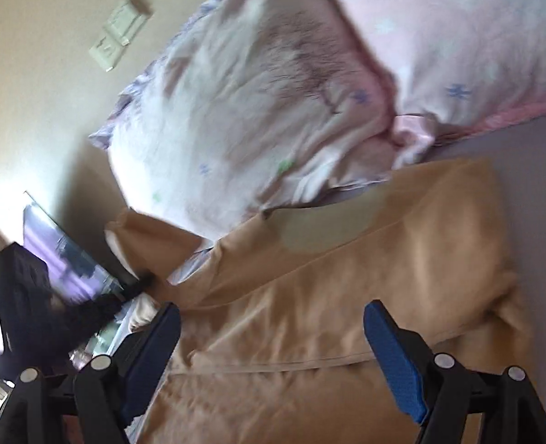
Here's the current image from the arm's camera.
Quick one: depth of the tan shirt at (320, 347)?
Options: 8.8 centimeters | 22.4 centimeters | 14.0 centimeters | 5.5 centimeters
22.4 centimeters
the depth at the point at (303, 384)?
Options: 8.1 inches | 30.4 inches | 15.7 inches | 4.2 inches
8.1 inches
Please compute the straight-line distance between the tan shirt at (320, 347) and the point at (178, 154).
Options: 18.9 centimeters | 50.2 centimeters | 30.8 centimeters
30.8 centimeters
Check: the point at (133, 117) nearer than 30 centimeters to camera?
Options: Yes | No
No
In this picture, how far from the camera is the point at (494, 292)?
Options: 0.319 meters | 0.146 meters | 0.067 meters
0.146 meters
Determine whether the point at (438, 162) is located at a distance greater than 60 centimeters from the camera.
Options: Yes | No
No
